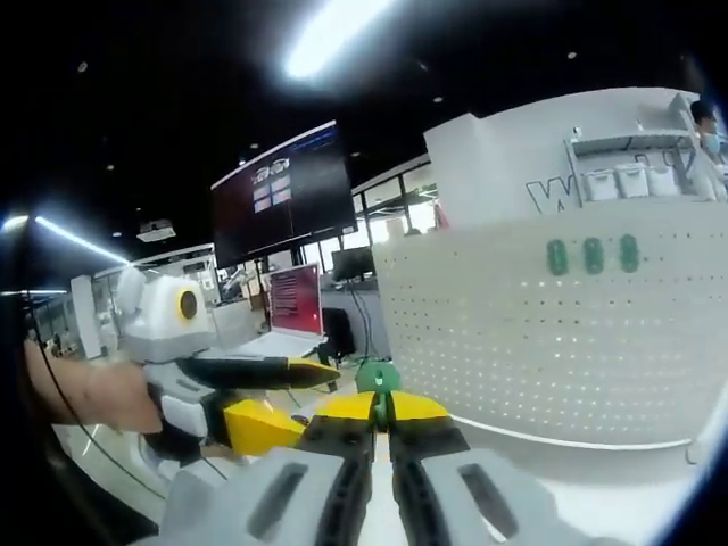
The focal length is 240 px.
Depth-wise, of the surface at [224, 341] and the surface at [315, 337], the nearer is the surface at [315, 337].
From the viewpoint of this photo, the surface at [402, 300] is 46.3 cm away.
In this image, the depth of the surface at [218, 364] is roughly 16.2 cm.
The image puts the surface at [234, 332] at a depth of 359.4 cm.
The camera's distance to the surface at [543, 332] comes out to 27.0 cm.
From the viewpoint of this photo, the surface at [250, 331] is 384.5 cm away.
